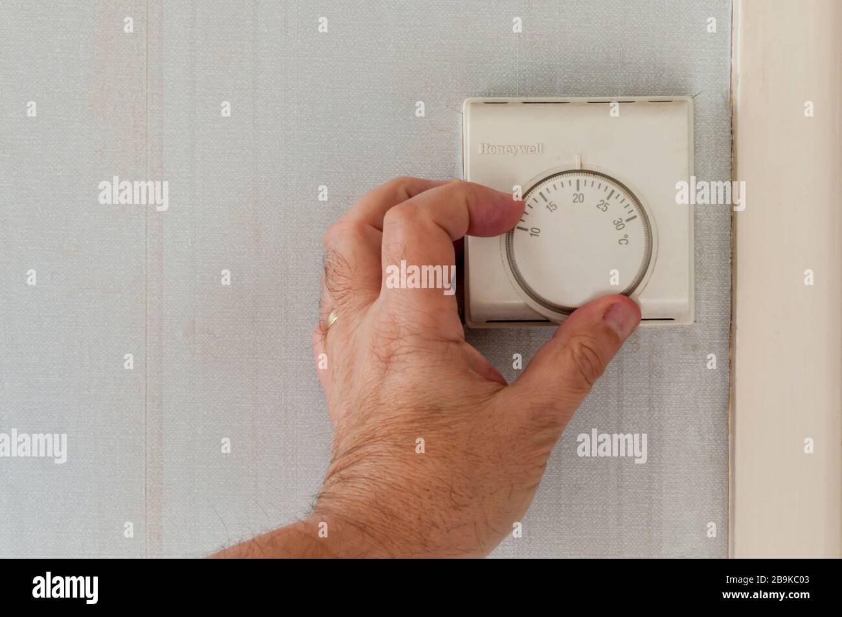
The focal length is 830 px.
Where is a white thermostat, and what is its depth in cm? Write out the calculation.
Location: (581, 206)
Endpoints: (514, 324), (644, 97)
Size in pixels = √((644 - 514)² + (324 - 97)²) = 262 px
True size ≈ 9.5 cm
Distance = focal length × true size / size in pixels = 830 × 9.5 / 262 = 30.1 cm
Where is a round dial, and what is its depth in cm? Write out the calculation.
Location: (578, 241)
Endpoints: (516, 287), (636, 198)
Size in pixels = √((636 - 516)² + (287 - 198)²) = 149 px
True size ≈ 5.4 cm
Distance = focal length × true size / size in pixels = 830 × 5.4 / 149 = 30.1 cm
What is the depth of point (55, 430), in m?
0.334
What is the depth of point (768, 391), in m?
0.315
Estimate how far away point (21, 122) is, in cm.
33.1
